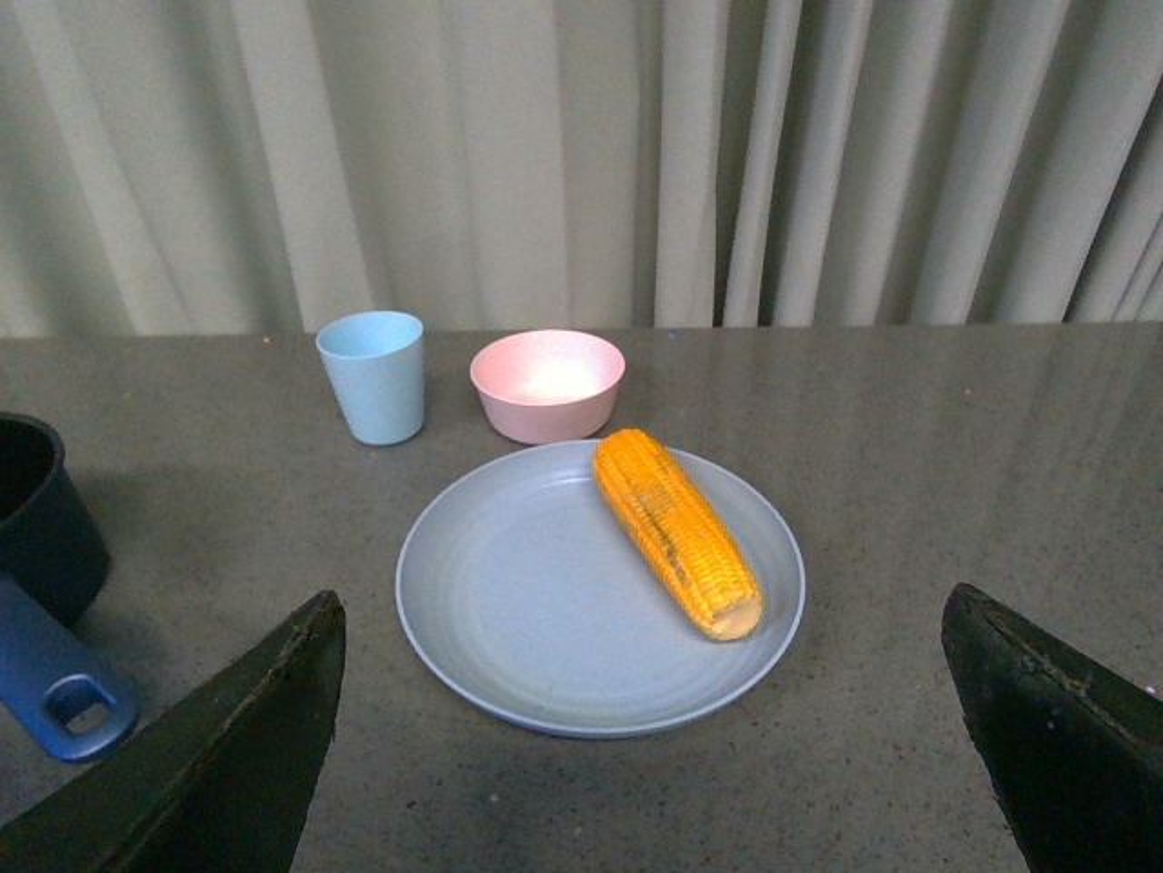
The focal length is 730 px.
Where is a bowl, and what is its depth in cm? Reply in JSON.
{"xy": [547, 382], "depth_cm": 60.8}
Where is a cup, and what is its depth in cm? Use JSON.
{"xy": [377, 381], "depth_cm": 51.2}
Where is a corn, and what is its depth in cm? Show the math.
Location: (687, 546)
Endpoints: (646, 556), (713, 510)
Apparent size = √((713 - 646)² + (556 - 510)²) = 81 px
Real size ≈ 4.6 cm
Distance = focal length · real size / apparent size = 730 · 4.6 / 81 = 41.5 cm
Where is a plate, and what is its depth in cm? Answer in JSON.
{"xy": [531, 604], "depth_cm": 41.1}
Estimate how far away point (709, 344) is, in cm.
69.5
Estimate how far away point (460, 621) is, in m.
0.398
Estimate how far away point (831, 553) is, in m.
0.449
